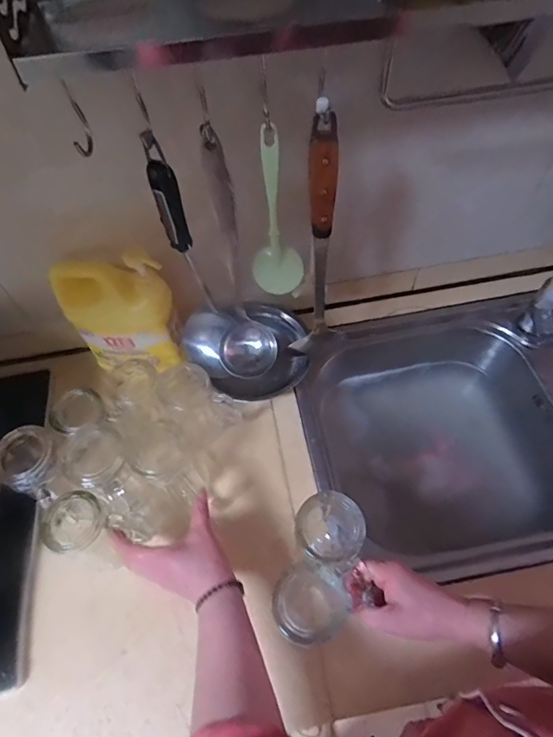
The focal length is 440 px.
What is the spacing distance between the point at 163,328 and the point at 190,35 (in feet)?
1.122

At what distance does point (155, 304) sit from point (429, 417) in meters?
0.521

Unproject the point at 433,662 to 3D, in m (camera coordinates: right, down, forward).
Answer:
(0.173, 0.325, 0.484)

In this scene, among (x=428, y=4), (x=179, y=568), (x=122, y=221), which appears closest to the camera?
(x=428, y=4)

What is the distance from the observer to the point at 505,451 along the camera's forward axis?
76.5 cm

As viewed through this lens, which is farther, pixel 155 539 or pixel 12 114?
pixel 155 539

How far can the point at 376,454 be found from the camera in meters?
0.760

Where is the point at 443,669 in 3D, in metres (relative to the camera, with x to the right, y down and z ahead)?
(0.183, 0.329, 0.480)

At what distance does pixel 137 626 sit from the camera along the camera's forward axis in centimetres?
53.9

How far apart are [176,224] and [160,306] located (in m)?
0.203

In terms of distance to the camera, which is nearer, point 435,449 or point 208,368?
point 208,368

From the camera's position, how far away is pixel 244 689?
1.212 ft

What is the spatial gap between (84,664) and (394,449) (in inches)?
21.40

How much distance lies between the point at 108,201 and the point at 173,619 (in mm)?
518

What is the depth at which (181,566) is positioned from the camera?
1.487 ft

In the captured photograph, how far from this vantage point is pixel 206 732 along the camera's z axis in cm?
33.7

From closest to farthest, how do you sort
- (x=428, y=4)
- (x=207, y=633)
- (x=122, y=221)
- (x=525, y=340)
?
(x=428, y=4) < (x=207, y=633) < (x=122, y=221) < (x=525, y=340)

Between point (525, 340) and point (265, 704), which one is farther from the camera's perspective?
point (525, 340)

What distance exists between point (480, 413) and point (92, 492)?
25.99 inches

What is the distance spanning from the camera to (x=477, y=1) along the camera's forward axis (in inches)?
12.95

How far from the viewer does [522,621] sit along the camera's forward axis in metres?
0.390

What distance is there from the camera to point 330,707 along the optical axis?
0.478 meters

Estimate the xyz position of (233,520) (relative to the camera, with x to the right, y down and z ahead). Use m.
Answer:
(-0.059, 0.208, 0.599)
